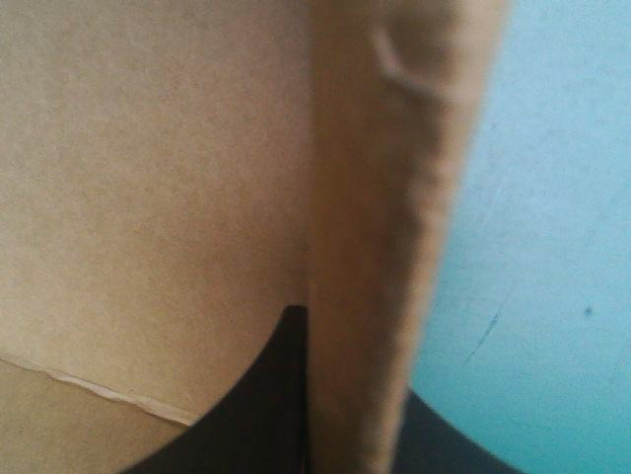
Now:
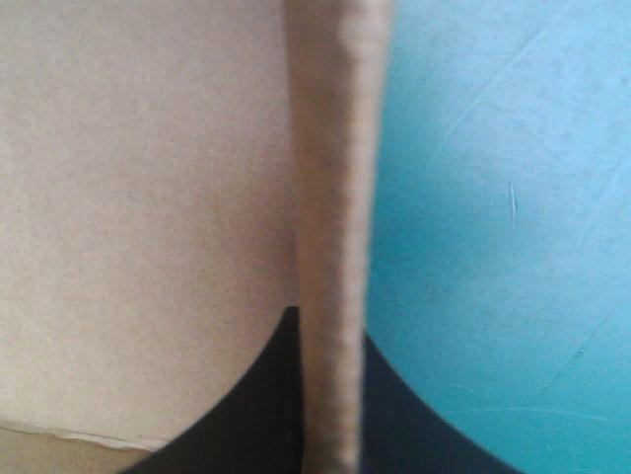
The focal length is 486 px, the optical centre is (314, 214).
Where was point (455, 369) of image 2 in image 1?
[422, 348]
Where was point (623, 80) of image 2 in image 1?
[512, 127]
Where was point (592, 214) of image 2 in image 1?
[504, 220]
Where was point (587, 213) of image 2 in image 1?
[501, 220]
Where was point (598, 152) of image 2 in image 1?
[502, 176]
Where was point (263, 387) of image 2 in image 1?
on the gripper
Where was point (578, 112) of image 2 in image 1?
[484, 150]
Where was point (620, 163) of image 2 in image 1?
[518, 183]
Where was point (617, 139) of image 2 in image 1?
[514, 167]
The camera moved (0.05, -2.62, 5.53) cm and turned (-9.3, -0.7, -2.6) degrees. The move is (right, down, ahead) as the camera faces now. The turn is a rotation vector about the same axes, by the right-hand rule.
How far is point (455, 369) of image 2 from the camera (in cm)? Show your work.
Same point in image 1: (422, 348)
Lens distortion: small
Corrected for the turn = (422, 348) rotated by (9.3, 0.7, 2.6) degrees = (421, 271)
Disparity in y = 271 − 369 = -98 px
Pixels from centre = 271 − 214 = 57 px
Depth = (focal length × move down − pixels from centre × move ahead) / disparity = (486 × (-2.62) − 57 × 5.53) / (-98) = (-1273.32 − 315.21) / (-98) = -1588.53 / (-98) = 16.2 cm
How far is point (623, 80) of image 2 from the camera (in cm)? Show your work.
Same point in image 1: (512, 127)
Lens distortion: small
Corrected for the turn = (512, 127) rotated by (9.3, 0.7, 2.6) degrees = (533, 52)
Disparity in x = 533 − 623 = -90 px
Pixels from centre = 533 − 314 = 219 px
Depth = (focal length × move right − pixels from centre × move ahead) / disparity = (486 × 0.05 − 219 × 5.53) / (-90) = (24.3 − 1211.07) / (-90) = -1186.77 / (-90) = 13.2 cm
